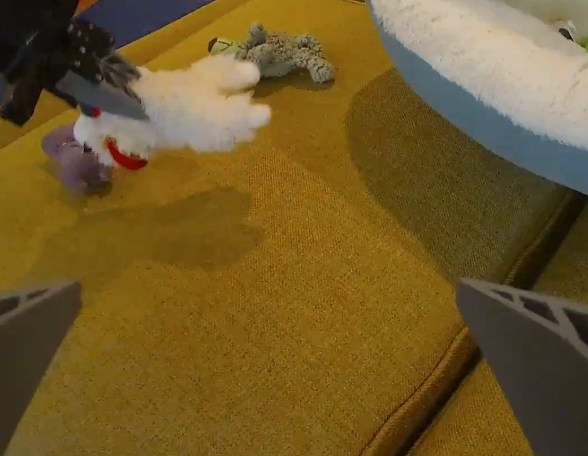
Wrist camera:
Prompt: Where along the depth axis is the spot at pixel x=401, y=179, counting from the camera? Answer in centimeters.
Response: Somewhere near 48.6 cm.

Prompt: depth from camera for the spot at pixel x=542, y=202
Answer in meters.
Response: Its depth is about 0.475 m.

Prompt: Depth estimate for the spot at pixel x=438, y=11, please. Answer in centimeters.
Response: It's roughly 39.5 cm from the lens.

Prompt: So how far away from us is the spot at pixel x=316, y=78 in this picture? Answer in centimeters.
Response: 58.4 cm from the camera.

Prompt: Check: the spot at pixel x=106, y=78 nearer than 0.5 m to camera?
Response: Yes

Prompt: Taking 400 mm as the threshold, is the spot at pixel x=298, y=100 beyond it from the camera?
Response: Yes

